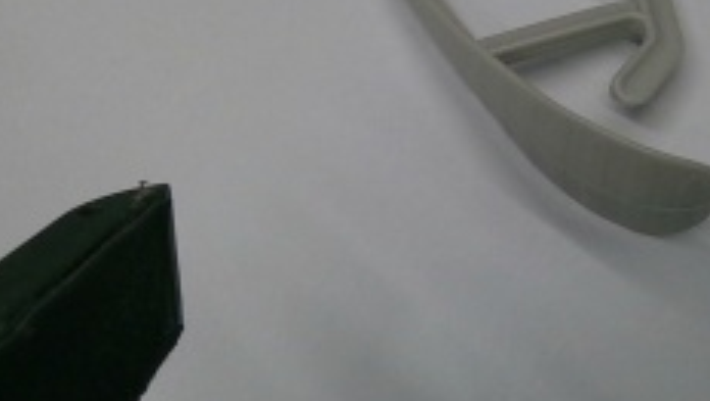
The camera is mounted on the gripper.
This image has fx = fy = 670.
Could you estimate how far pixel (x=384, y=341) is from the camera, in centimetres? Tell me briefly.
15.1 cm or so.
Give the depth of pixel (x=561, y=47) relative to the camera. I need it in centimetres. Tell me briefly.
It's 18.6 cm away.
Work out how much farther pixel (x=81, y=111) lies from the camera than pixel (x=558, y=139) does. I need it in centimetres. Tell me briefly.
It's 5.7 cm farther away.
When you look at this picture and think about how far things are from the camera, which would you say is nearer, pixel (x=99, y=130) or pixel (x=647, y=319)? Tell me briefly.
Pixel (x=647, y=319).
